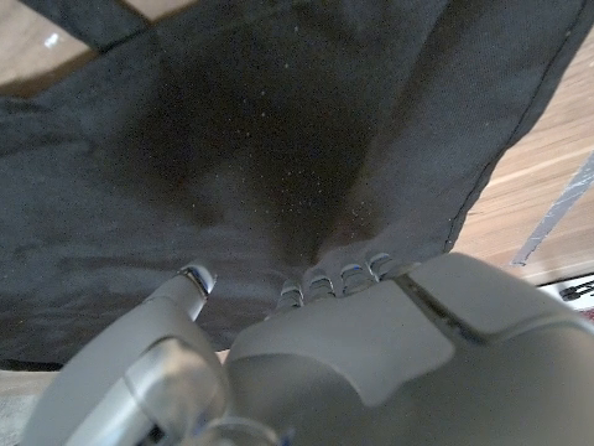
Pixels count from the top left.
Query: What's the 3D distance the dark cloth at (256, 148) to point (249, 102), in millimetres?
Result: Approximately 24 mm
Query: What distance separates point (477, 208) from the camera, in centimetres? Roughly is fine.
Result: Approximately 23 cm
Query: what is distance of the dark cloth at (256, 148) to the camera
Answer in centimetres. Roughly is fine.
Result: Approximately 13 cm
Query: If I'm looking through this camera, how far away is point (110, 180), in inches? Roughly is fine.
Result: Approximately 5 in
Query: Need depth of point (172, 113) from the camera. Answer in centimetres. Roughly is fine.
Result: Approximately 11 cm
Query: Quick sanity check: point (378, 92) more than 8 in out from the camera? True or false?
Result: False
